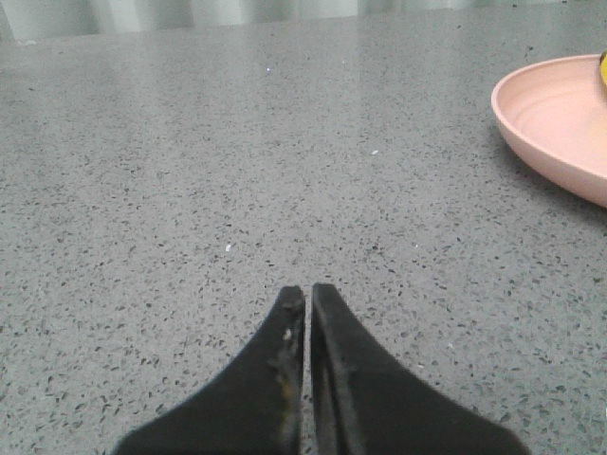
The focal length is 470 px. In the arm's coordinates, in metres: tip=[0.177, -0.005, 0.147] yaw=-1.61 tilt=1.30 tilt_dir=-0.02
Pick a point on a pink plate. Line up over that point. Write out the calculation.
Pink plate: at (548, 104)
Where the gripper would land: (306, 442)
Gap right in the picture ≈ 0.164 m
Gap up in the picture ≈ 0.223 m
Picture right, in the arm's axes = (cos(yaw), sin(yaw)) = (cos(-1.61), sin(-1.61)) = (-0.039, -0.999)
Picture up, in the arm's axes = (-sin(yaw), cos(yaw)) = (0.999, -0.039)
Move = gap right × picture right + gap up × picture up = 0.164 × (-0.039, -0.999) + 0.223 × (0.999, -0.039) = (0.216, -0.173) m
New position = tip + move = (0.177, -0.005) + (0.216, -0.173) = (0.393, -0.178) m
Length of the move = √(0.216² + (-0.173)²) = 0.277 m
Lined up already (within 0.02 m)? 0.277 ≥ 0.02, so no
